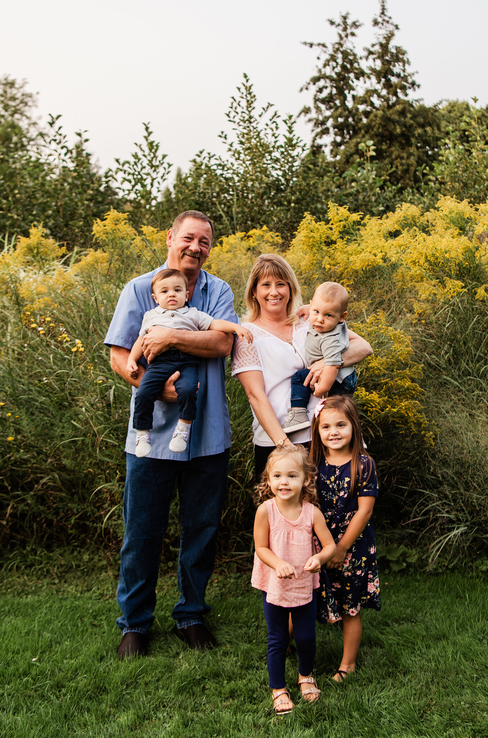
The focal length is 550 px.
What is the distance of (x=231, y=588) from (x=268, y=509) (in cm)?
143

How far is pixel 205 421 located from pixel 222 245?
17.5ft

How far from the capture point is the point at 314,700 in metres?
2.28

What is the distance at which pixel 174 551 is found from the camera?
374cm

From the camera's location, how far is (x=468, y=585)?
3.34 m

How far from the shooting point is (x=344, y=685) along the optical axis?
2.40m

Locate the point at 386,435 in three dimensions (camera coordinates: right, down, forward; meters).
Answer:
(1.04, 0.49, 4.03)

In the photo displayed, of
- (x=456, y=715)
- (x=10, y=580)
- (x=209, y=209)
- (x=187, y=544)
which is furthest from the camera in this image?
(x=209, y=209)

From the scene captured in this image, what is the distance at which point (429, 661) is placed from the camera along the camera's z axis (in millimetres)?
2625

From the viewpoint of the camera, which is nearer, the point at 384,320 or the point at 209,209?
the point at 384,320

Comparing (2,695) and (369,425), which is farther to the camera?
(369,425)

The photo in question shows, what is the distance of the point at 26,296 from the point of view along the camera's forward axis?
4953 mm

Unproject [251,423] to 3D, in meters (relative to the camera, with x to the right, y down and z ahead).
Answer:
(0.05, 0.37, 3.75)

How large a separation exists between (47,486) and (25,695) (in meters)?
1.58

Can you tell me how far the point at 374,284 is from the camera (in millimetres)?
5355

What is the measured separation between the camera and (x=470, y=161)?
8.44 meters

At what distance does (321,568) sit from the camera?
2430 mm

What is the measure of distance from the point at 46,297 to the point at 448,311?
3509mm

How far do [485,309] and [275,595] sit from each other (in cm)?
361

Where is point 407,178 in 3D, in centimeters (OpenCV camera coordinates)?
(469, -546, 1587)

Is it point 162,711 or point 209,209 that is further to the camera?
point 209,209

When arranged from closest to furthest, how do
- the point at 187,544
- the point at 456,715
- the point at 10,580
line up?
the point at 456,715, the point at 187,544, the point at 10,580

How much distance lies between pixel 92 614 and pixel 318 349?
2013 millimetres
